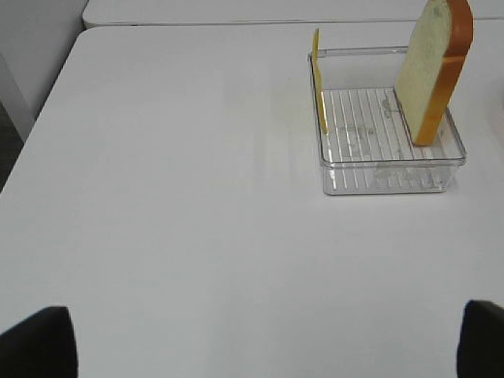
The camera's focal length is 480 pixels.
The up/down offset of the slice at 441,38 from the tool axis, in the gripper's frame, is 6.4 cm up.
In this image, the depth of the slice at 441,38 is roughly 44.8 cm.
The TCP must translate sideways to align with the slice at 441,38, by 16.8 cm right.
